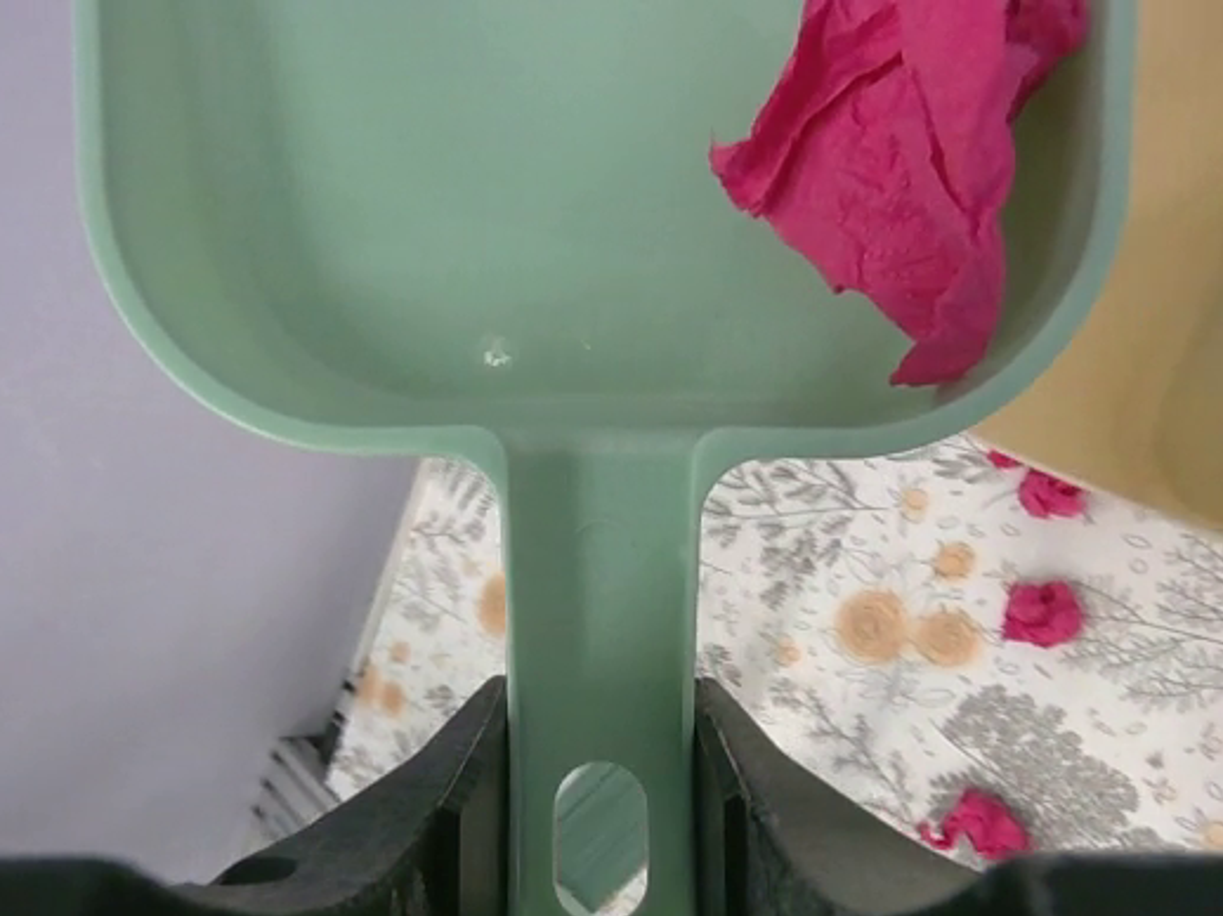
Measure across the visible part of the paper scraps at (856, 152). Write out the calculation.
Actual size ≈ 3.7 cm
Edges: (754, 121), (1007, 198)
Size in pixels = √((1007 - 754)² + (198 - 121)²) = 264 px
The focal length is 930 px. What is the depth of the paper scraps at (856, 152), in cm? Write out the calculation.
Distance = focal length × actual size / size in pixels = 930 × 3.7 / 264 = 13.0 cm
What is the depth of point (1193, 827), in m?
0.396
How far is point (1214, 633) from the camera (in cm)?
39.5
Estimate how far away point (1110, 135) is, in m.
0.115
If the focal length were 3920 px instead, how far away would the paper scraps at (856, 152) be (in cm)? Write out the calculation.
Distance = focal length × actual size / size in pixels = 3920 × 3.7 / 264 = 54.9 cm
